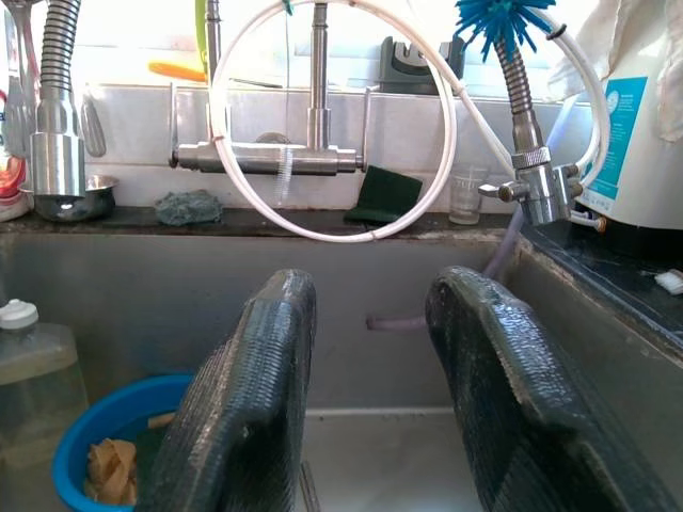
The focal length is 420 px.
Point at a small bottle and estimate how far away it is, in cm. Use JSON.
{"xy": [27, 364], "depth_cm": 39.1}
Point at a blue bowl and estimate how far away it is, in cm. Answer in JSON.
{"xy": [73, 453], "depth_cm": 38.1}
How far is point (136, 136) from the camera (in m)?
0.436
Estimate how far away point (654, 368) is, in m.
0.255
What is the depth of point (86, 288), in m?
0.426
